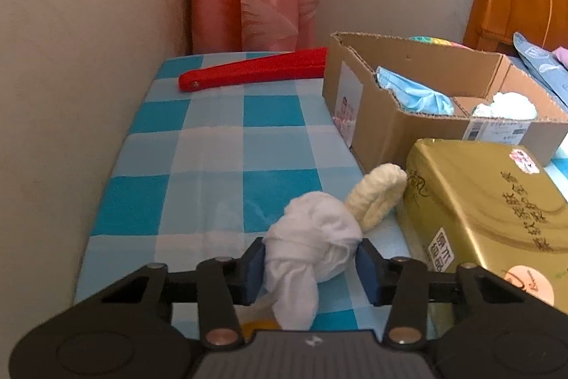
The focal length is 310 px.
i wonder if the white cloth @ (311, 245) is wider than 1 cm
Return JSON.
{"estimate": true}
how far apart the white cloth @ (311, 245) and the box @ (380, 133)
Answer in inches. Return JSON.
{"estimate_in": 3.9}
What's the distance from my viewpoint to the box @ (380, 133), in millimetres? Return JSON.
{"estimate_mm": 199}
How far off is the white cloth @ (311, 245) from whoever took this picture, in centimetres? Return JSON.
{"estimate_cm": 13.2}
